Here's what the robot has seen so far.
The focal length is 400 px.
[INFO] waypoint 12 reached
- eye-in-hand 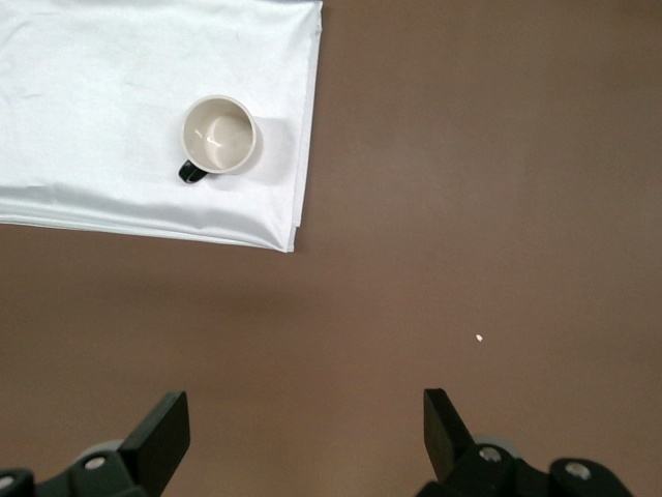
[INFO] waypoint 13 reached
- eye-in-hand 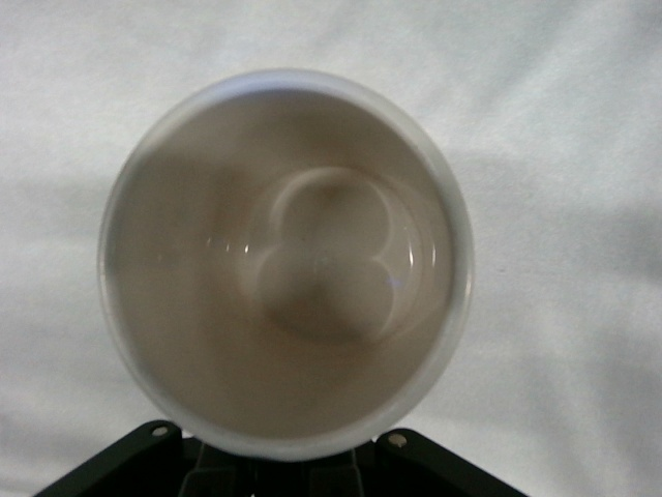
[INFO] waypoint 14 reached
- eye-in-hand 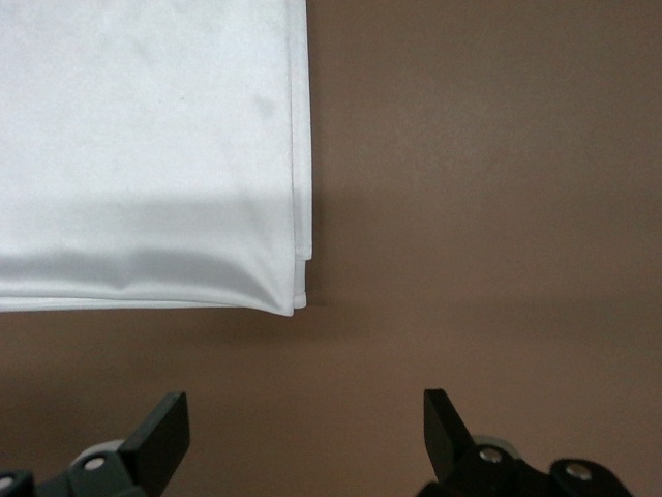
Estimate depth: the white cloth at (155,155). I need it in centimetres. approximately 29.4 centimeters
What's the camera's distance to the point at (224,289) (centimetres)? approximately 30.1 centimeters
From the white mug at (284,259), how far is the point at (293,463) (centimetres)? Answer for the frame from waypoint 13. approximately 10.0 centimeters
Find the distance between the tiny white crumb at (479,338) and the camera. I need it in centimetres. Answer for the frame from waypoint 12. approximately 61.3 centimeters
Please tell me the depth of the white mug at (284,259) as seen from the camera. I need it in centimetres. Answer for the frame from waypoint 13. approximately 18.6 centimeters
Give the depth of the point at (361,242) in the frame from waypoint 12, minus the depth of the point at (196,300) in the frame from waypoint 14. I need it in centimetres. 29.1 centimeters
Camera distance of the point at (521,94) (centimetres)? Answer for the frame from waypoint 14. approximately 28.0 centimeters
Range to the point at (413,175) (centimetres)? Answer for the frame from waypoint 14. approximately 29.3 centimeters
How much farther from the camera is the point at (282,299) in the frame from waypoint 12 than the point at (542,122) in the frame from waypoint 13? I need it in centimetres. 42.2 centimeters
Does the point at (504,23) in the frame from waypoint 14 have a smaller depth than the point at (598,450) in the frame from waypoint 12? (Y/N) Y
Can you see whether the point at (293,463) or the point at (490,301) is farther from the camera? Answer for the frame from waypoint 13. the point at (490,301)
